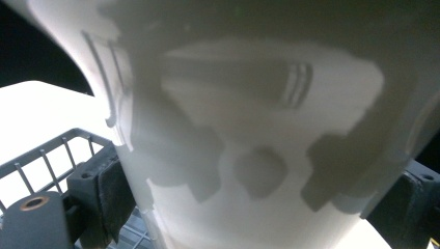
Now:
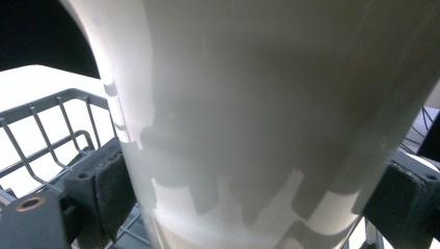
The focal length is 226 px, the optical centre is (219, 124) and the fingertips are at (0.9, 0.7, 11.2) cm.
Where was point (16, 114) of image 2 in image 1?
[28, 158]
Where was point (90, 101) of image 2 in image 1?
[92, 140]
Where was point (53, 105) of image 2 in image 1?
[59, 145]
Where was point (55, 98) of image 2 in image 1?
[61, 138]
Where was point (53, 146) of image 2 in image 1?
[58, 180]
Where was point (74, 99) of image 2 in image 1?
[77, 137]
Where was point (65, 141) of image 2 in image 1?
[69, 174]
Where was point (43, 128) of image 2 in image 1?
[50, 165]
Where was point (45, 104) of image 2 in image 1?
[52, 145]
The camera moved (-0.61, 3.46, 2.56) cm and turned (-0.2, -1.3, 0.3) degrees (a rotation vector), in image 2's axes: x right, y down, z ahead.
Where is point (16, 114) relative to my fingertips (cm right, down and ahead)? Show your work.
Same point in image 1: (28, 158)
Lens distortion: small
With the camera's turn undone = (28, 158) rotated by (0.2, 1.3, -0.3) degrees = (37, 158)
Parallax in y = 158 − 114 = 44 px
Pixels from centre = 158 − 124 = 34 px
Depth = (focal length × move down − pixels from centre × move ahead) / parallax = (226 × 3.46 − 34 × 2.56) / 44 = (781.96 − 87.04) / 44 = 694.92 / 44 = 15.8 cm
Right of the camera ≈ -14.4 cm
Down from the camera ≈ -0.7 cm
From the fingertips = (right, down, depth) − fingertips = (-14.4, -0.7, 15.8) − (0.9, 0.7, 11.2) = (-15.3, -1.4, 4.6) cm
Between the fingers? no
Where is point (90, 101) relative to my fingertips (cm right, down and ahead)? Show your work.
Same point in image 1: (92, 140)
Lens distortion: small
With the camera's turn undone = (92, 140) rotated by (0.2, 1.3, -0.3) degrees = (99, 140)
Parallax in y = 140 − 101 = 39 px
Pixels from centre = 140 − 124 = 16 px
Depth = (focal length × move down − pixels from centre × move ahead) / parallax = (226 × 3.46 − 16 × 2.56) / 39 = (781.96 − 40.96) / 39 = 741 / 39 = 19.0 cm
Right of the camera = (x − centre x) × depth / focal length = (90 − 219) × 19.0 / 226 = -10.8 cm
Down from the camera = (y − centre y) × depth / focal length = (101 − 124) × 19.0 / 226 = -1.9 cm
From the fingertips = (right, down, depth) − fingertips = (-10.8, -1.9, 19.0) − (0.9, 0.7, 11.2) = (-11.7, -2.6, 7.8) cm
Between the fingers? no
